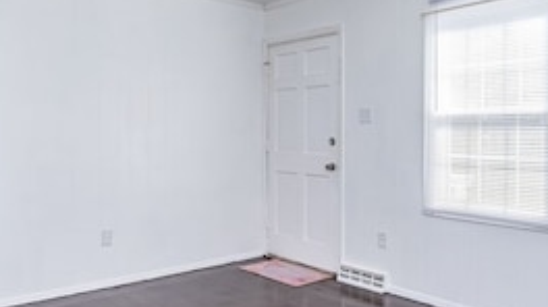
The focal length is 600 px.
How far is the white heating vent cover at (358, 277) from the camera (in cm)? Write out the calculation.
Opposite edges: (337, 272), (387, 284)
Real span ≈ 40.2 cm
Span in pixels = sqrt((387 - 337)^2 + (284 - 272)^2) = 51 px
Distance from the camera = focal length * real span / span in pixels = 600 * 40.2 / 51 = 472.9 cm
